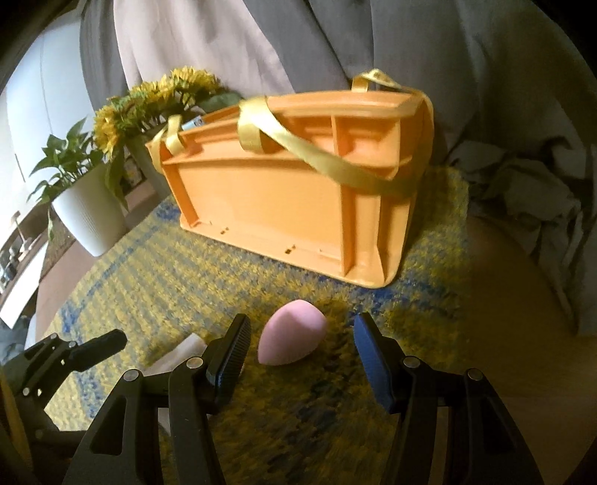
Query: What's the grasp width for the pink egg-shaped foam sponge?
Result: ~3.6 cm.
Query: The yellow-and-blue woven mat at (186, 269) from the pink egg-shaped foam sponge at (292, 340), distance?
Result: ~16.8 cm.
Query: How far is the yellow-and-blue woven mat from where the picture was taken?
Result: ~24.3 cm.
